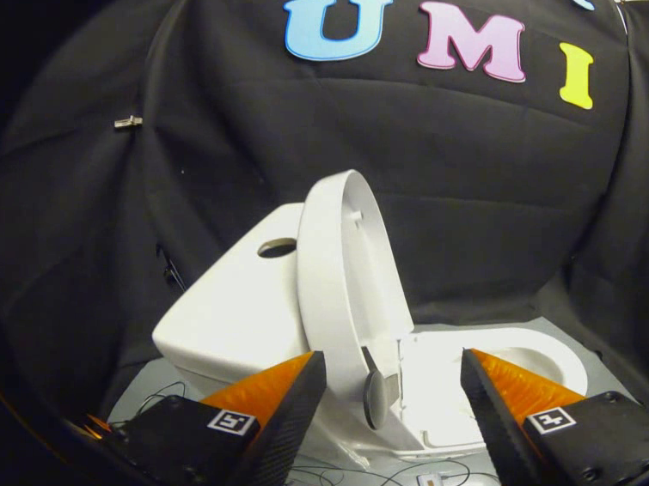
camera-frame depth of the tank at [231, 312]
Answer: 20.5 centimetres
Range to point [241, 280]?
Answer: 24.5 centimetres
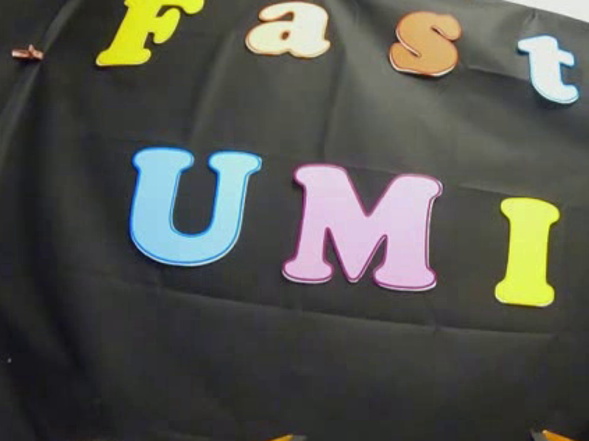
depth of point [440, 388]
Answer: 92.1 centimetres
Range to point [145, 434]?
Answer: 93.8 centimetres
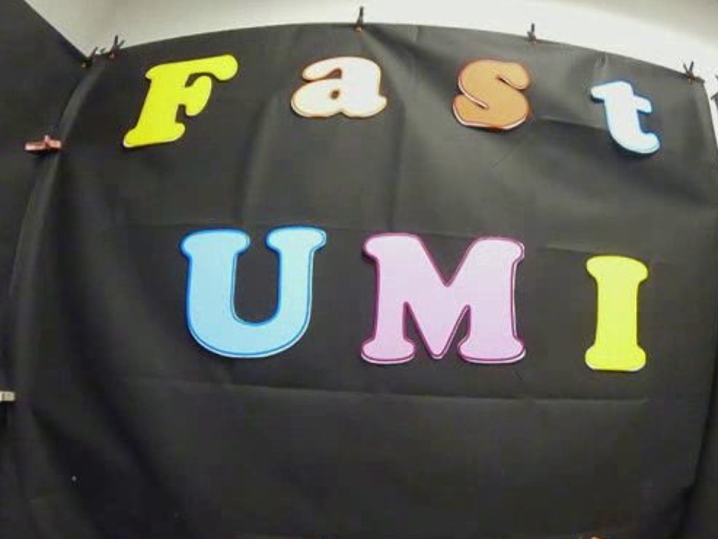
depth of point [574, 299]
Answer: 99.3 centimetres
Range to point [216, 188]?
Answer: 112.8 centimetres
